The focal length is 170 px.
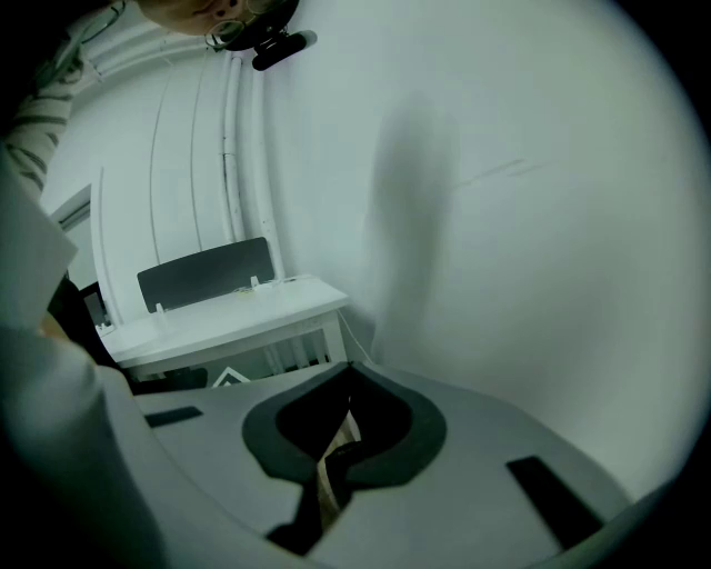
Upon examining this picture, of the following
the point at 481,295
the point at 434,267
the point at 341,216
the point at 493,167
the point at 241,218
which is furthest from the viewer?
the point at 241,218

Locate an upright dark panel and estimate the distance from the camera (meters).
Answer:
[204, 276], 0.714 meters

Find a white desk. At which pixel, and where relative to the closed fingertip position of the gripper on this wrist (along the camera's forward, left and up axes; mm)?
(221, 316), offset (337, 414, -57)

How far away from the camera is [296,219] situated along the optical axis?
1016 mm

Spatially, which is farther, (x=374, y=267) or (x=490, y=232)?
(x=374, y=267)

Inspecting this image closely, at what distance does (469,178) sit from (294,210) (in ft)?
3.344

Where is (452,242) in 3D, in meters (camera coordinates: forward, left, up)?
(0.276, -0.175, 0.069)

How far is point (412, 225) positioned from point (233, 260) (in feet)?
2.870

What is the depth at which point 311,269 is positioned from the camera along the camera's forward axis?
3.625 feet

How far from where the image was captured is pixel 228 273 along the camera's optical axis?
771 mm

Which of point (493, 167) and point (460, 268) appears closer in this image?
point (493, 167)

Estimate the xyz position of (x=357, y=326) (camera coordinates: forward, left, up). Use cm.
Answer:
(77.9, -0.8, -21.2)

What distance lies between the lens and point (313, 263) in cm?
110.6

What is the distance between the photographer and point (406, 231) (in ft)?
1.223

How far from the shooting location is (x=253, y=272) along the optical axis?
83.1 cm

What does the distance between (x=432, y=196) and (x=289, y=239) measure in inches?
36.79

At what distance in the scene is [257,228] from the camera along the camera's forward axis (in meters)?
0.911

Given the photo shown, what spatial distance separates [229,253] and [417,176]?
0.910 meters

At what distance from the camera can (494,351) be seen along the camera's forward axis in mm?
242
